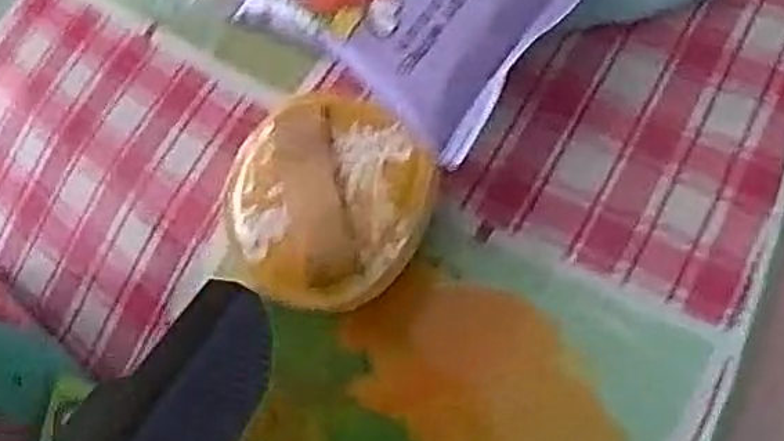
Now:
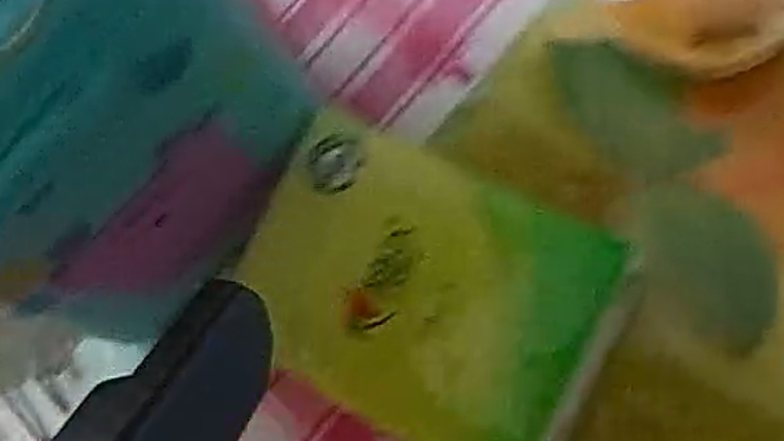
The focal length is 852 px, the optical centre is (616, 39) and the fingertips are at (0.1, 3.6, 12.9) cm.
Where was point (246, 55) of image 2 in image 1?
out of view
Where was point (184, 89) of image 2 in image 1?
out of view
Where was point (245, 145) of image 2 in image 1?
[0, 420]
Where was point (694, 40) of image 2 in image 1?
[314, 286]
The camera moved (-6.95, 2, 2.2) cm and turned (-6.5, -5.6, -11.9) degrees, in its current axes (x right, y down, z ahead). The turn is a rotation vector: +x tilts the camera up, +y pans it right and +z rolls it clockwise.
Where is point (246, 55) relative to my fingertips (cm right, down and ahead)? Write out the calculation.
Match in image 1: out of view, so can't triangulate
Depth by eye: about 12.4 cm
Right of the camera: about -5.8 cm
Down from the camera: about 0.3 cm
From the fingertips = (right, down, depth) - fingertips = (-5.8, 0.3, 12.4) - (0.1, 3.6, 12.9) = (-5.9, -3.3, -0.5) cm
Between the fingers? no
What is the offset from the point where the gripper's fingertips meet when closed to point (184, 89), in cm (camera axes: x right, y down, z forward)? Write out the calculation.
Match in image 1: out of view, so can't triangulate
Depth by eye: about 11.1 cm
Right of the camera: about -6.2 cm
Down from the camera: about 0.7 cm
From the fingertips = (right, down, depth) - fingertips = (-6.2, 0.7, 11.1) - (0.1, 3.6, 12.9) = (-6.3, -2.9, -1.8) cm
Between the fingers? no
